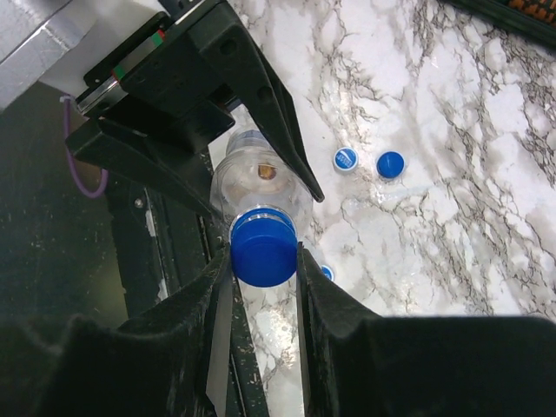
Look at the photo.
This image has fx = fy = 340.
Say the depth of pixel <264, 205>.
6.5 inches
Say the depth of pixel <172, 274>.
17.5 inches
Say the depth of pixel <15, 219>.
19.6 inches
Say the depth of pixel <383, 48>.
16.6 inches
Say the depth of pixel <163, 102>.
6.9 inches
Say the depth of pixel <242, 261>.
5.7 inches
